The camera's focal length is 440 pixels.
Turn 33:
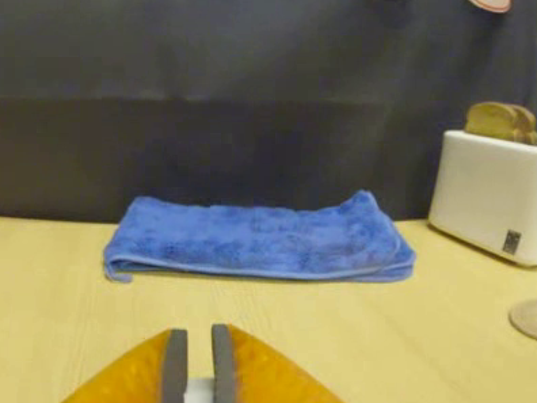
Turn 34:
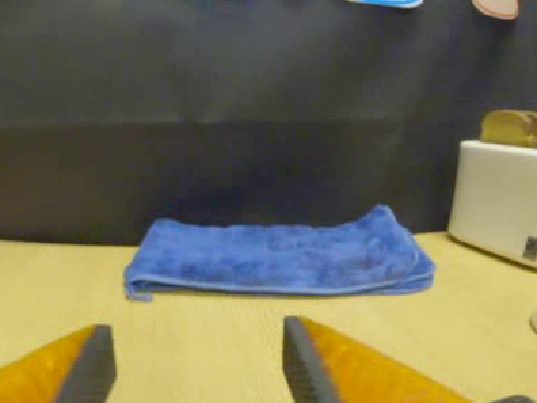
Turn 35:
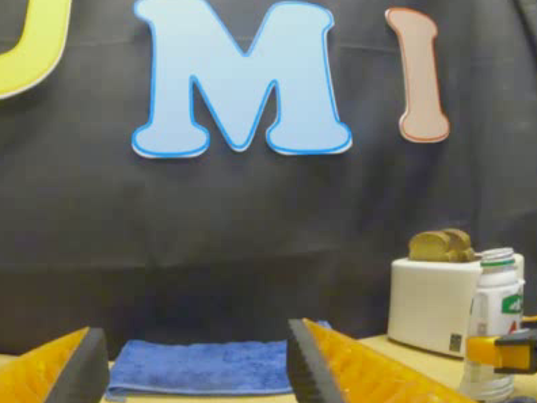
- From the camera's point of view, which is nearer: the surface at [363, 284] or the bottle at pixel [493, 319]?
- the bottle at pixel [493, 319]
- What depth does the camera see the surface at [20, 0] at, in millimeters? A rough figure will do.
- around 601 mm
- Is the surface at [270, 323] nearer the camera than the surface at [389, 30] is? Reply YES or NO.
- YES
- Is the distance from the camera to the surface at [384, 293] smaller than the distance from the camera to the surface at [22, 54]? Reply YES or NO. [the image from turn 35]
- NO
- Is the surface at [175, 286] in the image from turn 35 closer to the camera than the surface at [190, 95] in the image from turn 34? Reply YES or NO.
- NO
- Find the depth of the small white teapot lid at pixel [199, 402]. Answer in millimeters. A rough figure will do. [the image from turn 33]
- around 93 mm
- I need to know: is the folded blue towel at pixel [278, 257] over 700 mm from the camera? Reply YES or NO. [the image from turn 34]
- NO
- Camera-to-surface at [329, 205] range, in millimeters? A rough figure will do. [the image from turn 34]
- around 624 mm
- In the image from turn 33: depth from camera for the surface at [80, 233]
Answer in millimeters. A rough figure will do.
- around 518 mm
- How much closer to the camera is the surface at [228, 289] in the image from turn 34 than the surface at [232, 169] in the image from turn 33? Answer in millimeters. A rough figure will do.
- 122 mm
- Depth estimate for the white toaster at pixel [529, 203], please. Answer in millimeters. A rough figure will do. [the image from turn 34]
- around 485 mm
